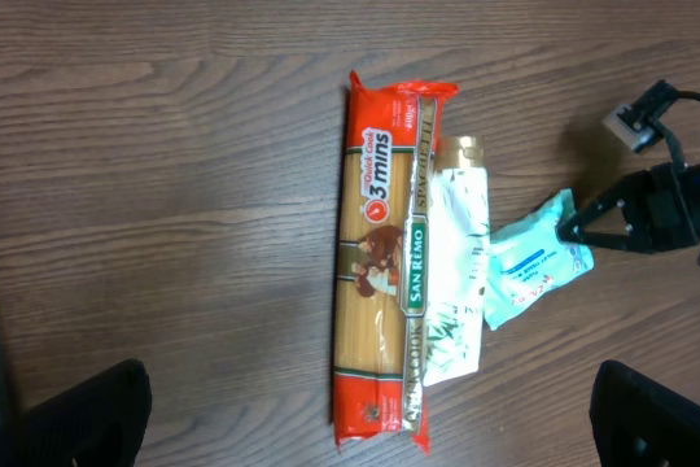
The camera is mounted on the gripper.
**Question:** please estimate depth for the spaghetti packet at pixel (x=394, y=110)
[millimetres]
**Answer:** 334 mm

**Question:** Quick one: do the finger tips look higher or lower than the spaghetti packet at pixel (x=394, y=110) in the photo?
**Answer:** Lower

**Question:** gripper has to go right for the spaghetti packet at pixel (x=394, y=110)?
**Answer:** Yes

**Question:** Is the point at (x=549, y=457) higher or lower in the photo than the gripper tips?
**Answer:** Lower

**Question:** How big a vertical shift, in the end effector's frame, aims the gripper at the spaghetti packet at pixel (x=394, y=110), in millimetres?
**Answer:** Up: 13 mm

